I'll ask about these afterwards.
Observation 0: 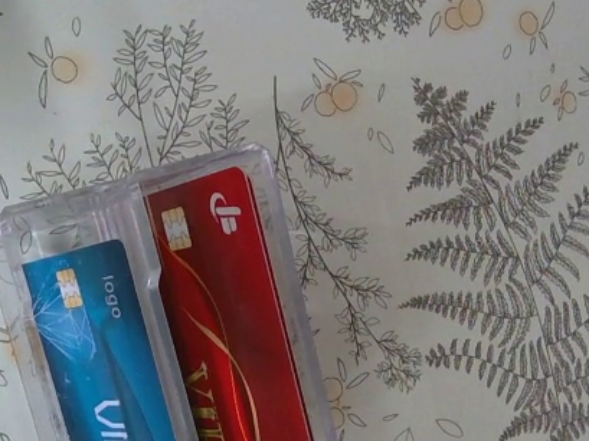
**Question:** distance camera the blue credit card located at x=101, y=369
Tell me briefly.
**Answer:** Looks like 0.152m.

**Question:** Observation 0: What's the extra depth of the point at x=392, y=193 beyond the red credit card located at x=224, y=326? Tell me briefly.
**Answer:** Roughly 0.062m.

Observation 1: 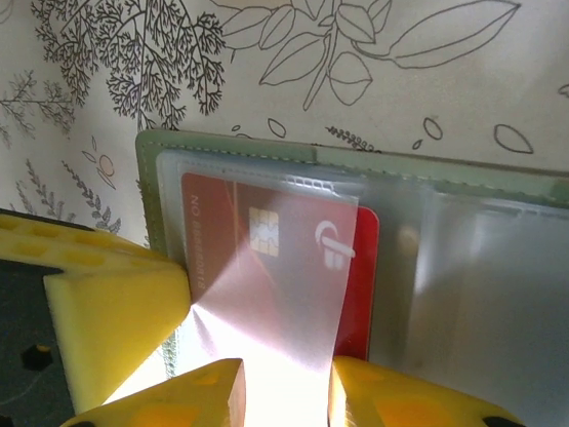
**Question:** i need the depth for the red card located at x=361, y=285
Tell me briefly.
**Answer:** Maybe 0.089m.

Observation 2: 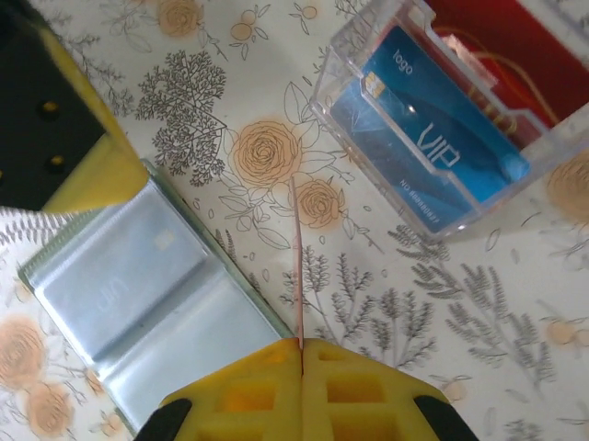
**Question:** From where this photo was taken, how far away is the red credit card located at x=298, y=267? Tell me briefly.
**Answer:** About 0.195m.

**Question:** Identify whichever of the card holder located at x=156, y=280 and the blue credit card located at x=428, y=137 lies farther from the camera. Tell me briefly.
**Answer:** The card holder lies farther out.

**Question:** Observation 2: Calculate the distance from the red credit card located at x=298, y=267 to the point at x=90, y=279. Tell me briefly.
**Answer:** The distance is about 0.119m.

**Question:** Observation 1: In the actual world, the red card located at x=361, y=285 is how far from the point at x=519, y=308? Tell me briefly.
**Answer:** That's roughly 0.031m.

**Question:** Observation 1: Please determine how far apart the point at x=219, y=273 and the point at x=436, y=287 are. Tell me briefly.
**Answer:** I'd say 0.057m.

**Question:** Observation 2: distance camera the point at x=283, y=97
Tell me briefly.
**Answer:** Somewhere near 0.208m.

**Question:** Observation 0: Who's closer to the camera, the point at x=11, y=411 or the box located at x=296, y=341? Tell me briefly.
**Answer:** The box located at x=296, y=341 is closer.

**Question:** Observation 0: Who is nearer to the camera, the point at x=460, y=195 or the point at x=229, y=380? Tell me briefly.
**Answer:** It's the point at x=229, y=380.

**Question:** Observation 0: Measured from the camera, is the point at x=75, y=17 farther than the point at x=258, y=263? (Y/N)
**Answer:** Y

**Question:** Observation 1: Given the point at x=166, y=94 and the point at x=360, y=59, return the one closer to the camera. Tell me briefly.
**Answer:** The point at x=360, y=59, by the look of it.

